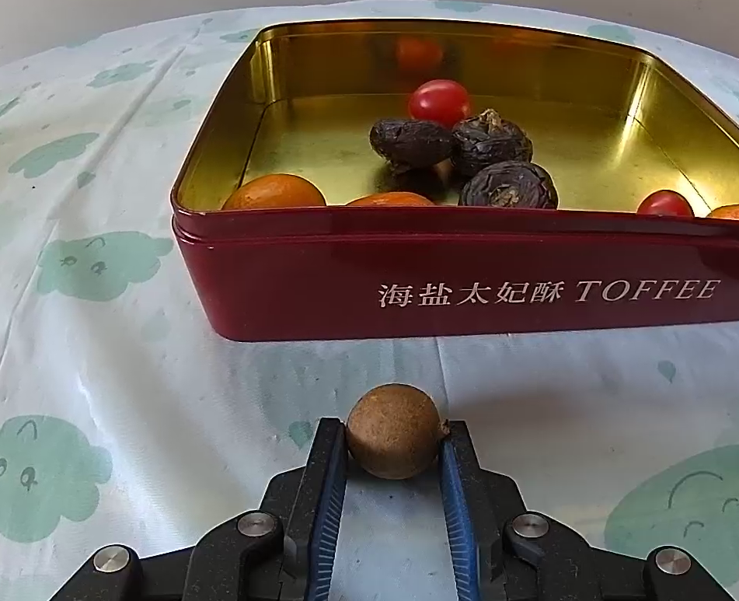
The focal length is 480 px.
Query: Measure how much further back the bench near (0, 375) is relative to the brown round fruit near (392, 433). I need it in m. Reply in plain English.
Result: The camera's distance to the bench near (0, 375) is greater than its distance to the brown round fruit near (392, 433) by 0.033 m.
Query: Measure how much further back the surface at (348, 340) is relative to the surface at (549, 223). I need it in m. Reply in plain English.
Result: The camera's distance to the surface at (348, 340) is greater than its distance to the surface at (549, 223) by 0.034 m.
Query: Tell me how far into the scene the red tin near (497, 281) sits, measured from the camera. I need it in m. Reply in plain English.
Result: From the viewpoint of this photo, the red tin near (497, 281) is 0.135 m away.
